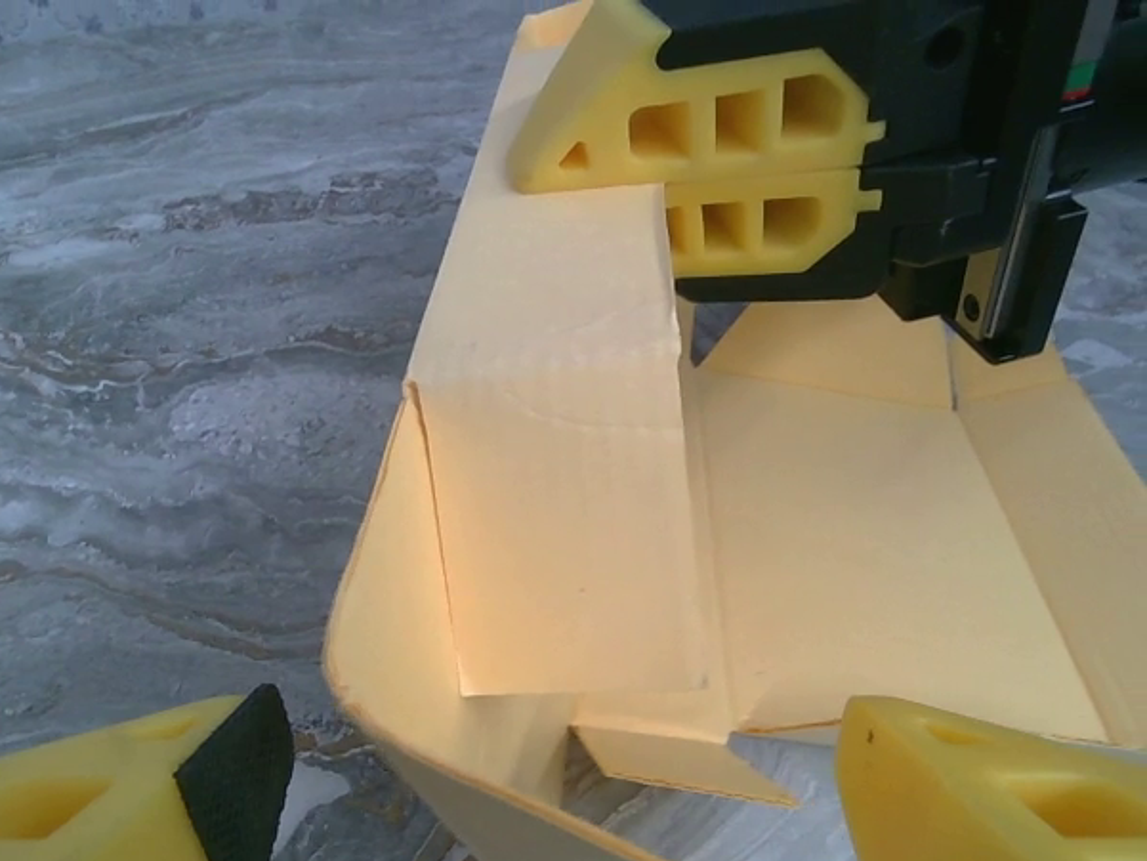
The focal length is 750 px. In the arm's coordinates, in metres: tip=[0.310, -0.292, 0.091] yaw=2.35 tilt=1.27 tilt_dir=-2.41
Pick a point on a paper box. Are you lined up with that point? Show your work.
Paper box: at (653, 554)
Spot straight below the gripper: below the image
Error right in the image ≈ 0.012 m
Error up in the image ≈ 0.021 m
Image right, in the arm's axes = (cos(yaw), sin(yaw)) = (cos(2.35), sin(2.35)) = (-0.703, 0.711)
Image up, in the arm's axes = (-sin(yaw), cos(yaw)) = (-0.711, -0.703)
Move = error right · image right + error up · image up = 0.012 · (-0.703, 0.711) + 0.021 · (-0.711, -0.703) = (-0.023, -0.006) m
Goal = tip + move = (0.310, -0.292) + (-0.023, -0.006) = (0.287, -0.298) m
Length of the move = √((-0.023)² + (-0.006)²) = 0.024 m
Lined up (within 0.02 m)? 0.024 ≥ 0.02, so no
